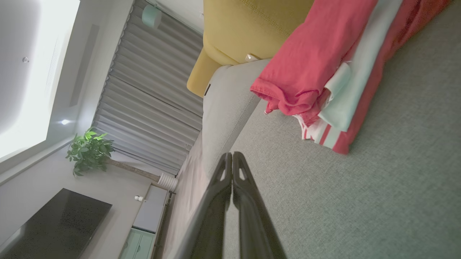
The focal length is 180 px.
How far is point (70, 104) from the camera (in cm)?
319.2
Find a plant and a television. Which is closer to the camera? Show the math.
Plant: pixel (88, 151), depth ≈ 291.5 cm
Television: pixel (46, 223), depth ≈ 200.4 cm
Depths: 200.4 < 291.5
Closer to the camera: television
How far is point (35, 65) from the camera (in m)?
2.16
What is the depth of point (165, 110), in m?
3.77
